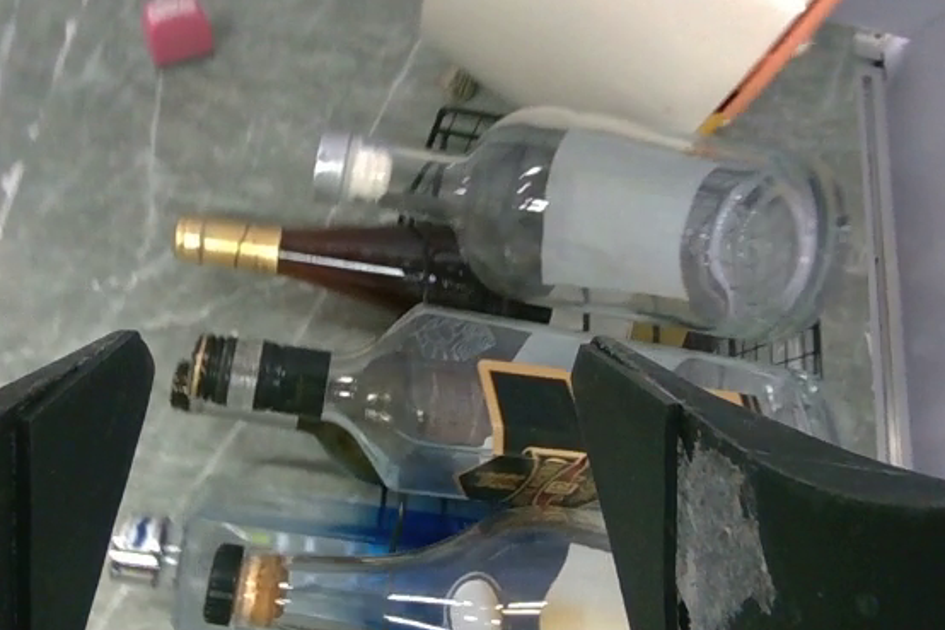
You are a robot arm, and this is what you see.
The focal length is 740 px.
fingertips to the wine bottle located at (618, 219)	20.6 cm
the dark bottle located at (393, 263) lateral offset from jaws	0.7 cm right
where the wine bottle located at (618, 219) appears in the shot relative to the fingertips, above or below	above
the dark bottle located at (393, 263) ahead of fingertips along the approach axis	19.3 cm
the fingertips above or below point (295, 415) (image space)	above
